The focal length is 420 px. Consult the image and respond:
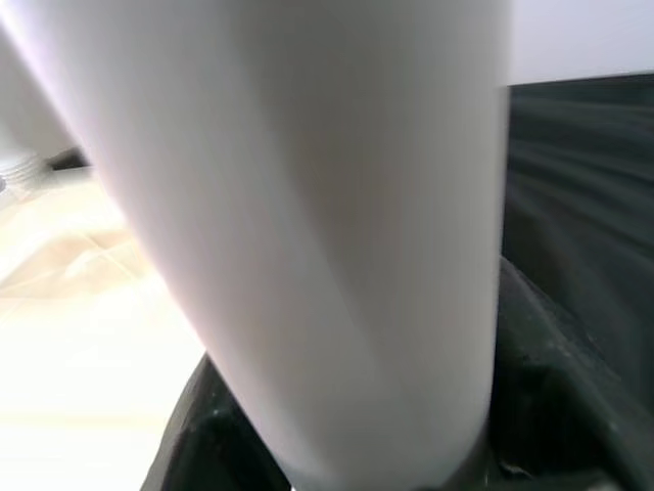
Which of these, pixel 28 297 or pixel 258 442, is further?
pixel 28 297

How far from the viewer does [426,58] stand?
0.146ft

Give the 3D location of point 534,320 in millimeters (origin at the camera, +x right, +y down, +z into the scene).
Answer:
(32, 12, 63)

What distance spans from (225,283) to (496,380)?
42 mm

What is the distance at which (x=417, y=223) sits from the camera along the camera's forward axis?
0.05 meters

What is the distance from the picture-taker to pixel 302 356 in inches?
2.26

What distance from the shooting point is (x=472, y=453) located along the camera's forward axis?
6.3cm

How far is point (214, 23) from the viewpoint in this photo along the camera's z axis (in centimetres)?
3.7

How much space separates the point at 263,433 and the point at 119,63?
53mm

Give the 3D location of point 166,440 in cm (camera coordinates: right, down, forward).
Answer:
(-2.4, 3.0, 6.1)

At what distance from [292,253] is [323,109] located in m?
0.02

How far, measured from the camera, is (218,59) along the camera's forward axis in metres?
0.04

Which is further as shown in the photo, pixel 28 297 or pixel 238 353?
pixel 28 297

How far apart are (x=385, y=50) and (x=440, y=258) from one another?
0.03 meters

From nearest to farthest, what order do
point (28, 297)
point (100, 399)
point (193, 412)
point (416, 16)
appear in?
1. point (416, 16)
2. point (193, 412)
3. point (100, 399)
4. point (28, 297)

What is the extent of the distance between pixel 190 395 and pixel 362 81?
53 mm

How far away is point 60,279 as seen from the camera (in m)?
0.24

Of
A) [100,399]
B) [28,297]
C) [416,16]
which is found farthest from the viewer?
[28,297]

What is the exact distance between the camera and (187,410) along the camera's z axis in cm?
6.3

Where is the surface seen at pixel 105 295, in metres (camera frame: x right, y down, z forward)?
(-0.121, 0.030, 0.226)

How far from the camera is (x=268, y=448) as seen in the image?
64 mm
